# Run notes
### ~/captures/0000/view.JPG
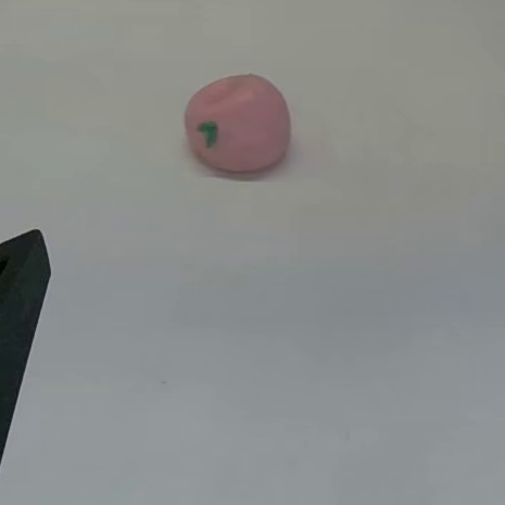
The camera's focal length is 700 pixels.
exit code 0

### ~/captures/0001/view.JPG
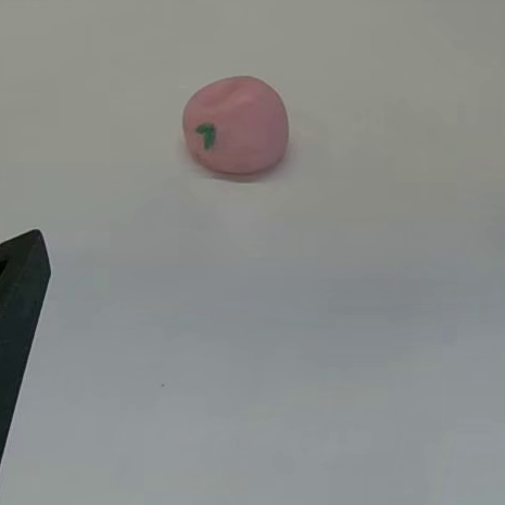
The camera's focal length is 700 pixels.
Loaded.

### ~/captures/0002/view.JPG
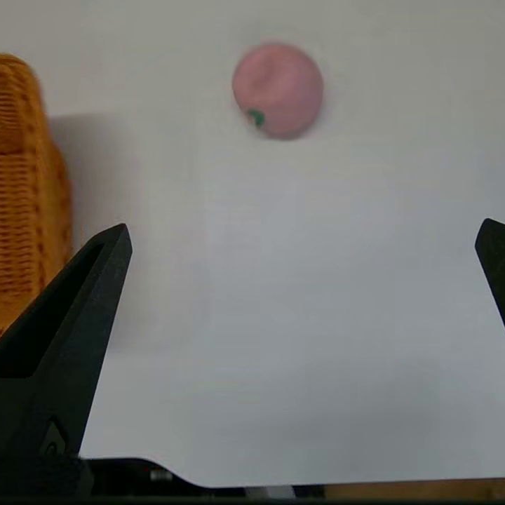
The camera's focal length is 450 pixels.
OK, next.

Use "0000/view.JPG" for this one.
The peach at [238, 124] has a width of 6.3 cm.
